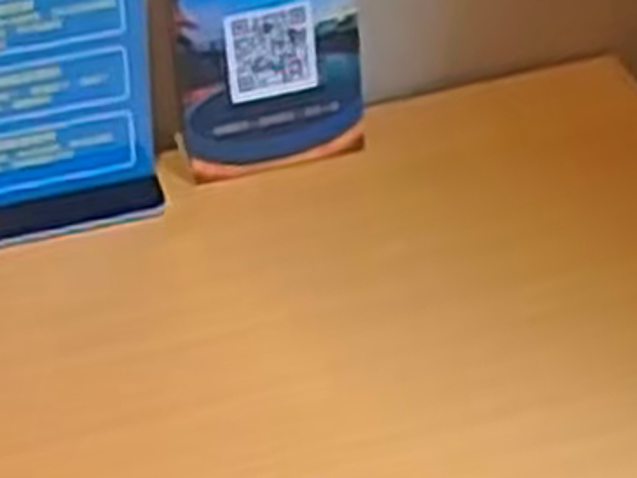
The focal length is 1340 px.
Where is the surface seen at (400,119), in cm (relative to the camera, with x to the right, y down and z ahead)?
(4.5, -6.5, 75.6)

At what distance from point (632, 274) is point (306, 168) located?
18.1 cm

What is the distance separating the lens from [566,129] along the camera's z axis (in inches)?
28.60

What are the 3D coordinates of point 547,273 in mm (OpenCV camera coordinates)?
(112, 17, 674)

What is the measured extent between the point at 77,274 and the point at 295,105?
0.149 metres

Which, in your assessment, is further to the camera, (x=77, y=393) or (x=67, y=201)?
(x=67, y=201)

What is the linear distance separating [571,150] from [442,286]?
10.2 centimetres

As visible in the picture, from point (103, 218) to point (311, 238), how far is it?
11.6 centimetres

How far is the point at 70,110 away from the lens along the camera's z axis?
68.6cm

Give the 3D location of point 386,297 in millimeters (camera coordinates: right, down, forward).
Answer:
(34, 30, 682)

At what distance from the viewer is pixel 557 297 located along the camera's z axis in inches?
26.26

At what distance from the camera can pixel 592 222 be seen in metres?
0.687

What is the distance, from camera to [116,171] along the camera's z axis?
2.362 feet

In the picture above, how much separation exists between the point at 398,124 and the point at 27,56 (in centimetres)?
21.1

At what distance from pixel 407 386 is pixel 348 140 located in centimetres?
15.6

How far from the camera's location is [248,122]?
73.1 centimetres

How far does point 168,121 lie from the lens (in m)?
0.748

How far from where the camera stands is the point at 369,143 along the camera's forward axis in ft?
2.441

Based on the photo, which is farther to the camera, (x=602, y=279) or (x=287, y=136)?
(x=287, y=136)

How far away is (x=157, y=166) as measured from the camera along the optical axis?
0.740 metres
